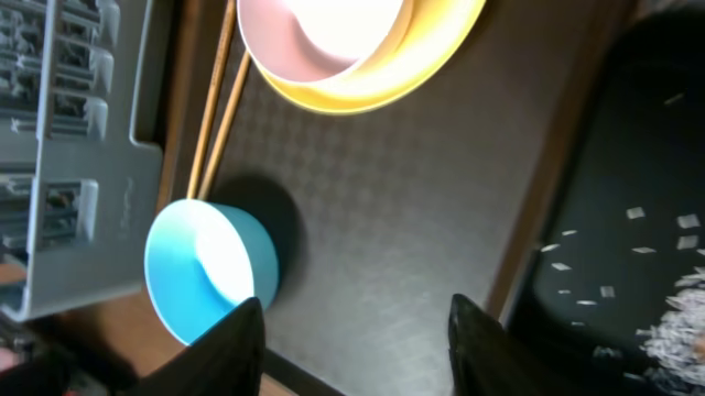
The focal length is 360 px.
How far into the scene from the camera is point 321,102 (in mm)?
255

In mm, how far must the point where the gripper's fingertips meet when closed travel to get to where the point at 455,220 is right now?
156

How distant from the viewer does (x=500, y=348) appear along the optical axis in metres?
0.07

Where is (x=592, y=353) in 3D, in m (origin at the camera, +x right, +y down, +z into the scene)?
(0.140, 0.091, 0.204)

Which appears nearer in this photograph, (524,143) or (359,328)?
(524,143)

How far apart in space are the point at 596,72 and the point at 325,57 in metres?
0.17

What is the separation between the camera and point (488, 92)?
21.9 cm

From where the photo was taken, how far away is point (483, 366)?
0.221 feet

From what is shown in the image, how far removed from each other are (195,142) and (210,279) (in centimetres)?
12.8

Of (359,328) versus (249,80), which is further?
(249,80)

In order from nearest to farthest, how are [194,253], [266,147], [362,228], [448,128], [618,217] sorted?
[618,217] < [448,128] < [362,228] < [266,147] < [194,253]

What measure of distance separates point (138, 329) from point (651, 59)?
490 millimetres

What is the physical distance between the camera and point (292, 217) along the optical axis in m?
0.29

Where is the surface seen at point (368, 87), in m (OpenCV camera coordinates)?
(0.013, -0.075, 0.246)

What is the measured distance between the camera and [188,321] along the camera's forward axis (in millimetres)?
299

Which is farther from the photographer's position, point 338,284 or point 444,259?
point 338,284

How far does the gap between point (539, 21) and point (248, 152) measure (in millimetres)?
228

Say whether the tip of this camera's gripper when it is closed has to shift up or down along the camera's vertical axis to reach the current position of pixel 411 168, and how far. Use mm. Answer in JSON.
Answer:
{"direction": "up", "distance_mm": 54}

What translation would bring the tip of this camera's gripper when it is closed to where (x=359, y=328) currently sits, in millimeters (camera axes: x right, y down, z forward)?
(8, 65, 174)

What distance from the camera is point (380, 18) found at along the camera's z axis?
0.781 feet

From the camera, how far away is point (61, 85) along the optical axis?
27.1 cm

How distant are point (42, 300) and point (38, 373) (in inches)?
7.69

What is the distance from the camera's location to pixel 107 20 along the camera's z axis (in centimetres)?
28.5

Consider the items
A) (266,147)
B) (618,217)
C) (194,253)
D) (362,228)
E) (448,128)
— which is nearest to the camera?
(618,217)

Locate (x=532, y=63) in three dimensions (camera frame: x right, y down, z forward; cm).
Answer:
(10.7, -7.8, 20.8)

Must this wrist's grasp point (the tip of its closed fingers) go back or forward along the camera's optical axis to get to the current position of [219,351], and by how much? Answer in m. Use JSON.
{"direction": "back", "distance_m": 0.021}

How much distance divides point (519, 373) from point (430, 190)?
183 millimetres
